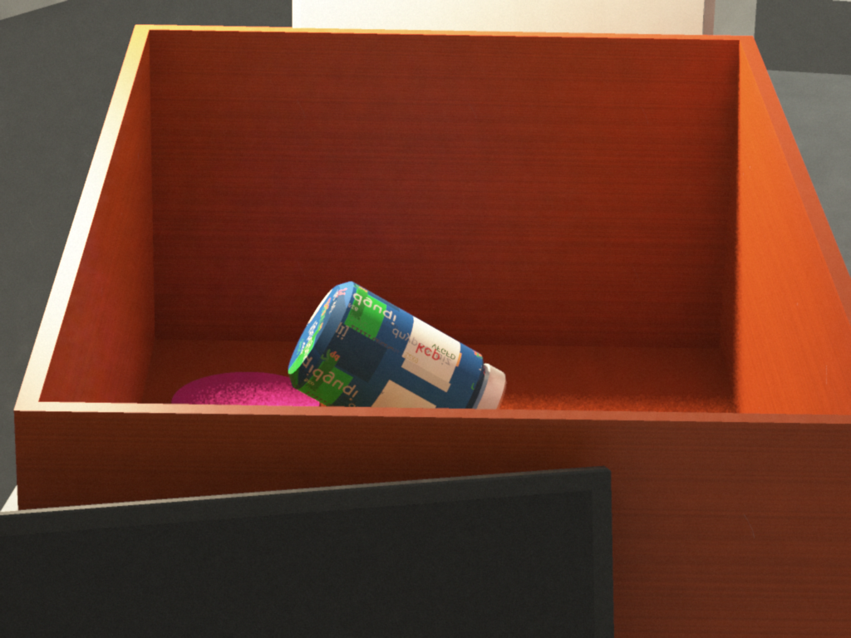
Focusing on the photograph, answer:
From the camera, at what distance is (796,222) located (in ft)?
4.968

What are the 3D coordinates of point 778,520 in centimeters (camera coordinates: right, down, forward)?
(16.0, 9.1, 124.7)

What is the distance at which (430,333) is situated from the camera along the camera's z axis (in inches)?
64.77

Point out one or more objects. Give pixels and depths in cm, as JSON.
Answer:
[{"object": "jar", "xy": [387, 359], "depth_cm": 162.3}]

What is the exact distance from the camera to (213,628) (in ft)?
3.853

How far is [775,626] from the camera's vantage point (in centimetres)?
126.8

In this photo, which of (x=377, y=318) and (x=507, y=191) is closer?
(x=377, y=318)

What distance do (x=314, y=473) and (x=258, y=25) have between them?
463.6 cm

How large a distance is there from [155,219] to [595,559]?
68.4cm

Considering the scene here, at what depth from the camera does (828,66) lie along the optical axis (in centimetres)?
562.7

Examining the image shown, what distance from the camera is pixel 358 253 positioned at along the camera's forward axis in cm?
182.8

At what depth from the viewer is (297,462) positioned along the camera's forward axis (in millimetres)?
1234

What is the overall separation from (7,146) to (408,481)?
13.004 feet

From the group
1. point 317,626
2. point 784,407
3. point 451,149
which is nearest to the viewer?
point 317,626

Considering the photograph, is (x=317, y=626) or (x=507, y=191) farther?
(x=507, y=191)

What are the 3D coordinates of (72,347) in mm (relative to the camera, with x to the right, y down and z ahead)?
(-175, 14, 1365)

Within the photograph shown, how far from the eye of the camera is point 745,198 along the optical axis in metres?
1.734

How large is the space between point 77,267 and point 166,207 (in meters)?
0.435
